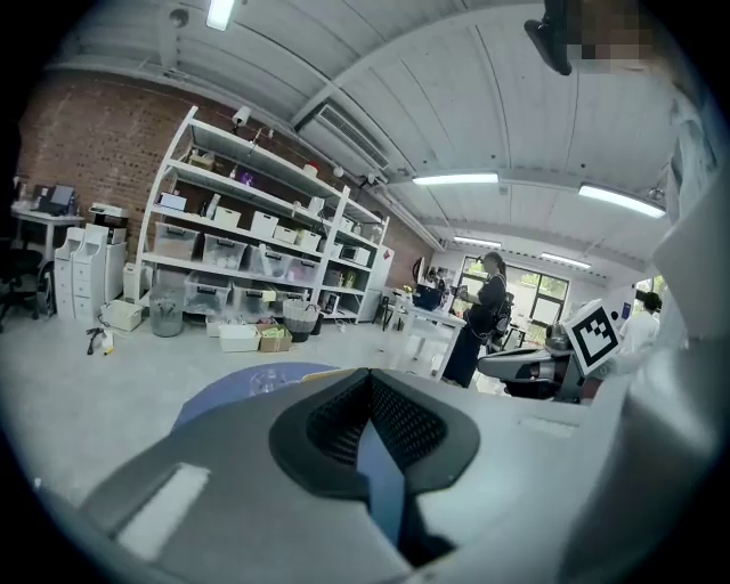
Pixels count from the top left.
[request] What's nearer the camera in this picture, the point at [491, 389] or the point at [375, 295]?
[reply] the point at [491, 389]
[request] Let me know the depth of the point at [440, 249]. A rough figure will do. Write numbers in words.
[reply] five hundred nine centimetres
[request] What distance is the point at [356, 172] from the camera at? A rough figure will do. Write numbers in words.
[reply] two hundred sixty-two centimetres
